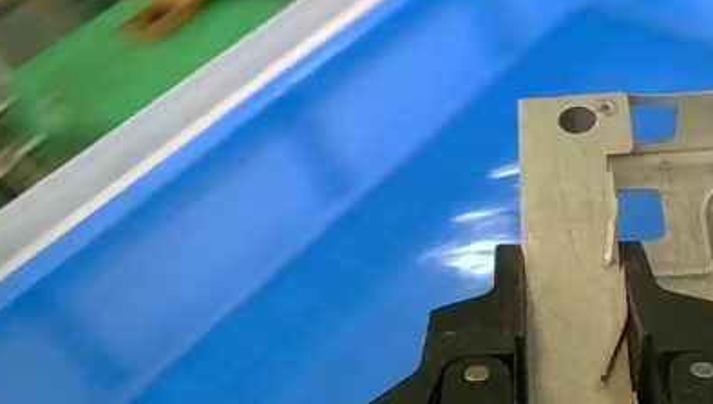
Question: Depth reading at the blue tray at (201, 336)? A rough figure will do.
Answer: The distance between the lens and the blue tray at (201, 336) is 33 cm.

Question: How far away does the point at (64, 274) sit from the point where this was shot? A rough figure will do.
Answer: The estimated depth of the point at (64, 274) from the camera is 29 cm.

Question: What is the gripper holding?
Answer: The gripper is holding a flat grey metal part with holes in it.

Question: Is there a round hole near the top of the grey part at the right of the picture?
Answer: Yes, there is a round hole near its top.

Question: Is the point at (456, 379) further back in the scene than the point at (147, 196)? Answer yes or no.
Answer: no

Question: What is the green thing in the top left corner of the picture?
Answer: A blurry green surface

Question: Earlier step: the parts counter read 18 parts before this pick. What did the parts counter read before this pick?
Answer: The counter read 18 parts before this pick.

